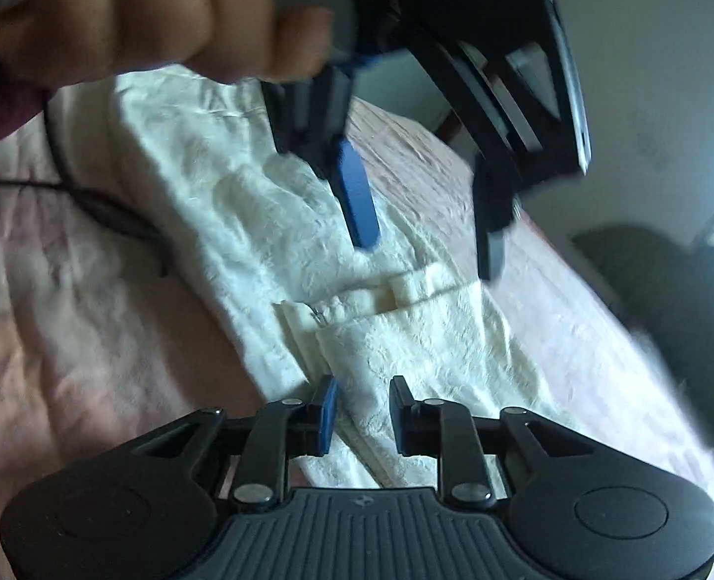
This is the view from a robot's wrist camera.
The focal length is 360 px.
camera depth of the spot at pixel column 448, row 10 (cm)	9
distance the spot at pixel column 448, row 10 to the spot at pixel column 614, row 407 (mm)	408
